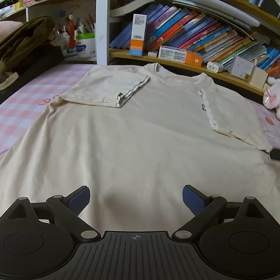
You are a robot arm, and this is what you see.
How far is the cream T-shirt at [136, 137] from me, looking through this camera in centimetres?
25.3 centimetres

please estimate depth for the wooden bookshelf at [179, 65]
Give it in centimetres.
47.4 centimetres

What's the distance to the spot at pixel [29, 89] from the camera position in centimetres?
37.1 centimetres

